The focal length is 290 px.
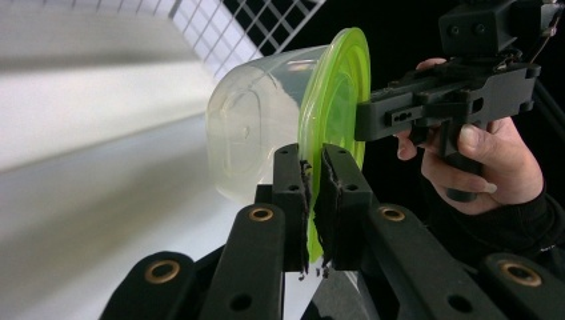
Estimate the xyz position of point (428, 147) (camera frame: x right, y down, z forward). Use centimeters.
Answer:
(11.3, -1.0, 22.4)

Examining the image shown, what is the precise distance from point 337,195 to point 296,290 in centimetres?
28.1

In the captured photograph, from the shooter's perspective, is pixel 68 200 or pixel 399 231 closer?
pixel 399 231

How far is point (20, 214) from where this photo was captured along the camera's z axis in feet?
0.656

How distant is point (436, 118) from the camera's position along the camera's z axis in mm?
182

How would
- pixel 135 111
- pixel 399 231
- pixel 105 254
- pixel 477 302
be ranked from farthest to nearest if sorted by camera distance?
pixel 135 111
pixel 105 254
pixel 399 231
pixel 477 302

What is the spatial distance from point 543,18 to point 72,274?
0.357 metres

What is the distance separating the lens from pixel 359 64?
0.164 m

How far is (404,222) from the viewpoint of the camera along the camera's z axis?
69mm

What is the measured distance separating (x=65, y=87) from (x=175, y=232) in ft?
0.528

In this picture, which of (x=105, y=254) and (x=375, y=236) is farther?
(x=105, y=254)

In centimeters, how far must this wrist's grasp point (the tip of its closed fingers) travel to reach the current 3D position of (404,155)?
13.7

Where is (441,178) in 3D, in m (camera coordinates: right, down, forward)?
(0.124, 0.014, 0.225)

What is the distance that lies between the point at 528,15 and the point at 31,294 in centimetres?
36.3

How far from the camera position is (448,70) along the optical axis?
0.211m

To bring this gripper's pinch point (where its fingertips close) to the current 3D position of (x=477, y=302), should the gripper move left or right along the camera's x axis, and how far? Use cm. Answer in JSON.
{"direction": "right", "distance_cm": 2.1}

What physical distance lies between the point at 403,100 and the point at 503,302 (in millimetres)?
149

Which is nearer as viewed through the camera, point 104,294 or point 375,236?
point 375,236

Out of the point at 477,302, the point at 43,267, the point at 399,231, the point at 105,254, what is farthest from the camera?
the point at 105,254

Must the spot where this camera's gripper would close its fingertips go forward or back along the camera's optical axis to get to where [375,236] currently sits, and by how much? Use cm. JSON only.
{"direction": "back", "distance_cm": 4.6}

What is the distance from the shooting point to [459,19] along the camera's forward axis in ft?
0.682

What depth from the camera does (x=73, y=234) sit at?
21.4 centimetres

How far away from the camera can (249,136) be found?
0.168 metres

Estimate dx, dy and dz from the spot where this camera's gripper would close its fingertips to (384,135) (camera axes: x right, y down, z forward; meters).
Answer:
(0.055, -0.023, 0.069)

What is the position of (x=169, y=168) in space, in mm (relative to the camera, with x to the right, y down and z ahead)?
(-116, 9, 298)

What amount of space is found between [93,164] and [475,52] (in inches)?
12.49

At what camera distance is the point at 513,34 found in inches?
7.53
